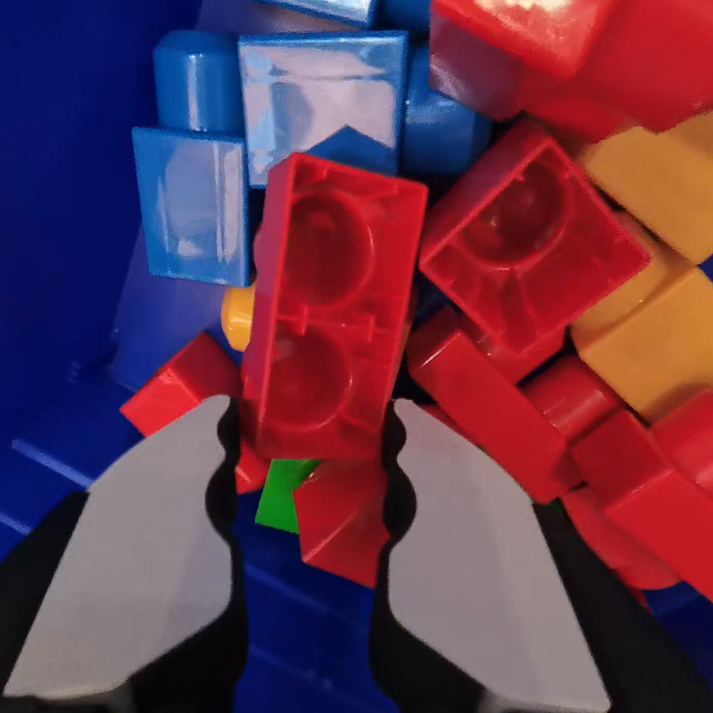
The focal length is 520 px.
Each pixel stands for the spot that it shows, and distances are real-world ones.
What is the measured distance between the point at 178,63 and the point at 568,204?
9.5 centimetres

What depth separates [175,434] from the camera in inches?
4.09

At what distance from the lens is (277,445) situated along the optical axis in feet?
0.402

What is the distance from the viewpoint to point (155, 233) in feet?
0.492

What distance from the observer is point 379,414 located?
0.419 feet

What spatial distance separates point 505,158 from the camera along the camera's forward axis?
0.373 ft

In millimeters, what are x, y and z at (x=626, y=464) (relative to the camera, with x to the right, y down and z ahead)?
(66, 29, 133)

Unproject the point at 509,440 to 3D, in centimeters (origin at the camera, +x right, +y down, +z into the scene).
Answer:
(4.5, 2.7, 15.8)

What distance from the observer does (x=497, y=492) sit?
0.310 ft

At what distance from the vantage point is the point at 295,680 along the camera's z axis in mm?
161

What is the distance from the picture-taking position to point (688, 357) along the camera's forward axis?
142 millimetres

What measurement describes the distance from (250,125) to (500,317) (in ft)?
0.244

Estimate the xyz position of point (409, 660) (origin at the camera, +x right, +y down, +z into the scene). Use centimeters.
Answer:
(0.7, 4.2, 6.5)

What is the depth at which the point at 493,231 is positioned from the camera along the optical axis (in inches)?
5.24
